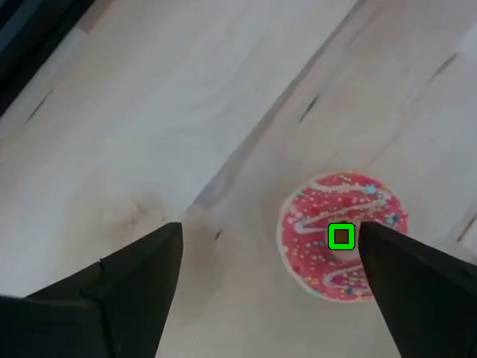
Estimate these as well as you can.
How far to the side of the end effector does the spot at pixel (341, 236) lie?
Laterally, the spot at pixel (341, 236) lies away from the gripper tips by 2.8 cm to the right.
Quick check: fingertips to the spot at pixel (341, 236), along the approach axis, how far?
The gripper's remaining advance to be level with the spot at pixel (341, 236) is 1.6 cm.
